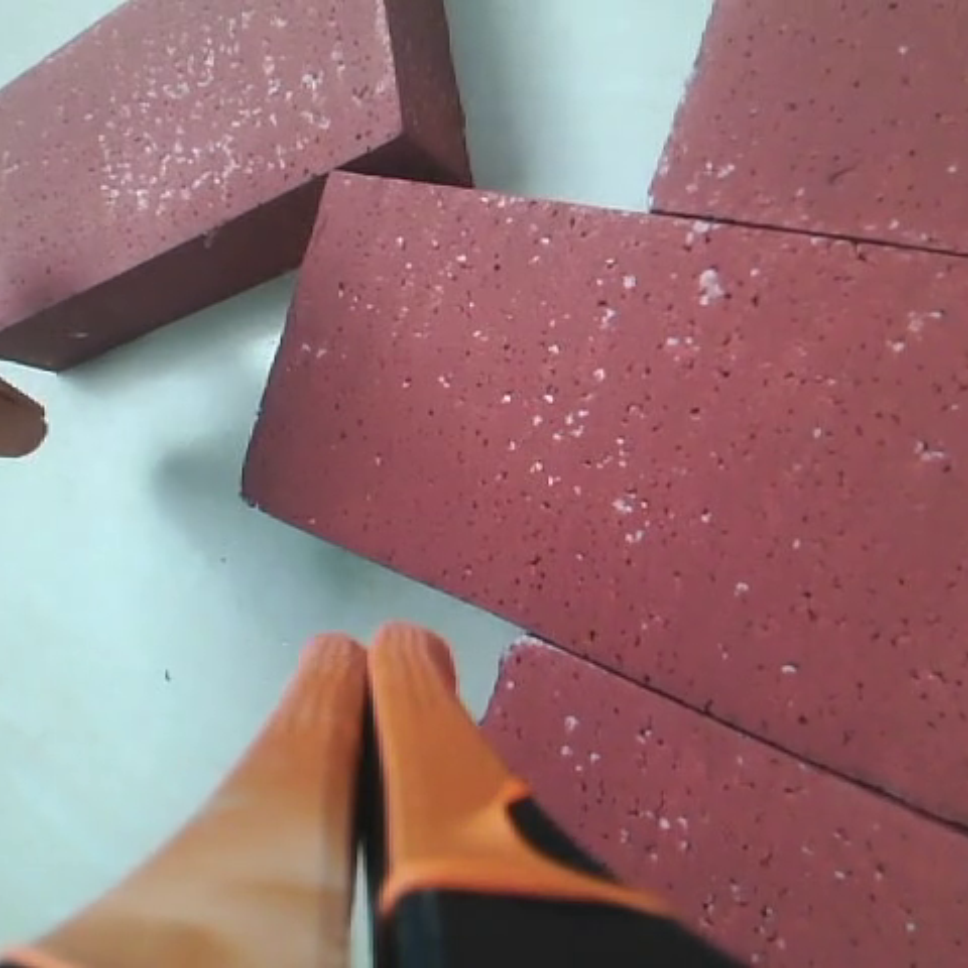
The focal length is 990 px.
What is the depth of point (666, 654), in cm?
24.7
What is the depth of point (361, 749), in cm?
9.3
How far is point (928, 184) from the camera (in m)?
0.230
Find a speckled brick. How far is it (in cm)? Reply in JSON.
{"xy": [712, 454], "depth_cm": 24.9}
